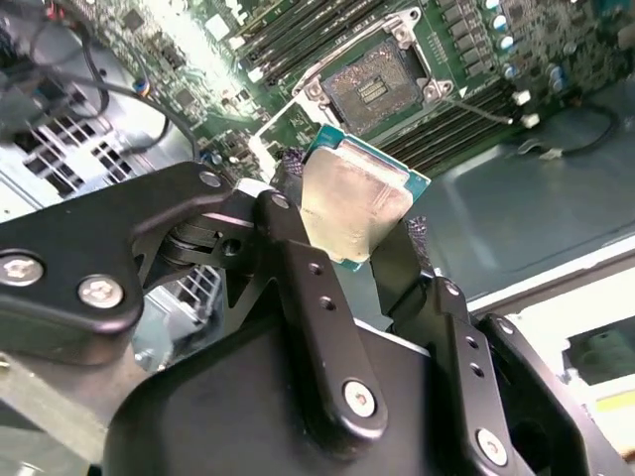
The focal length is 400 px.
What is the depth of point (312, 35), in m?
0.267
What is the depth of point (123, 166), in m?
0.332
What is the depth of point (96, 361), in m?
0.061
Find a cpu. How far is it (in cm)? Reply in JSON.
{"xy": [363, 193], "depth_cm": 14.4}
